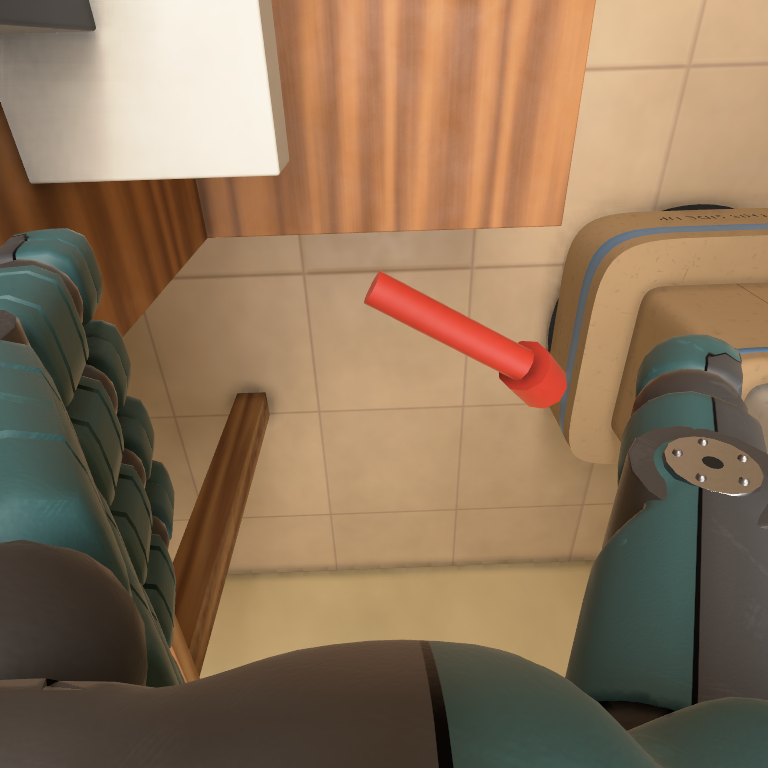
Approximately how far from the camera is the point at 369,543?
1.578 m

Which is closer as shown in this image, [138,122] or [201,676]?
[138,122]

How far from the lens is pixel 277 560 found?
1.608 m

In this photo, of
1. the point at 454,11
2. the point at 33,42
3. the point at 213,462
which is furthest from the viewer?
the point at 213,462

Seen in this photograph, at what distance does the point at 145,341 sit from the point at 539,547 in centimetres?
124.5

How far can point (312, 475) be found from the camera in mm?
1429

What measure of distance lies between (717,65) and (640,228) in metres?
0.308

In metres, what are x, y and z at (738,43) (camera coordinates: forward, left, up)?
(0.922, -0.619, 0.595)

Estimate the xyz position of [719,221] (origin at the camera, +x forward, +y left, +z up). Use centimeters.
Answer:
(98.2, -62.4, 30.2)

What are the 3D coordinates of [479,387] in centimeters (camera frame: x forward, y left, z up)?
(129.1, -23.4, -0.9)

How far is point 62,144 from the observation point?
0.286 metres

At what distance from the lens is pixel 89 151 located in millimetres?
288

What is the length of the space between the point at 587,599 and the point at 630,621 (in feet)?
0.048

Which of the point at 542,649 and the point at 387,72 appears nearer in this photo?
the point at 387,72

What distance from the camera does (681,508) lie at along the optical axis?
0.100m

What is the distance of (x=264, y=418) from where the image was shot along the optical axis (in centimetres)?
125.5

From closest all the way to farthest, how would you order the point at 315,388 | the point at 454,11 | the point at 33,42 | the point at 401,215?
the point at 33,42 < the point at 454,11 < the point at 401,215 < the point at 315,388

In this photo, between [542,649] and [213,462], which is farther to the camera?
[542,649]

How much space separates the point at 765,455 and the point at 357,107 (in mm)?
534

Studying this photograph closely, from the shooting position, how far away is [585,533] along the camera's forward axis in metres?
1.579

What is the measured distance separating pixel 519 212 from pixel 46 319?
22.66 inches

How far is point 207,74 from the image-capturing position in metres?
0.271

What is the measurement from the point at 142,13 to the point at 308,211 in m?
0.342
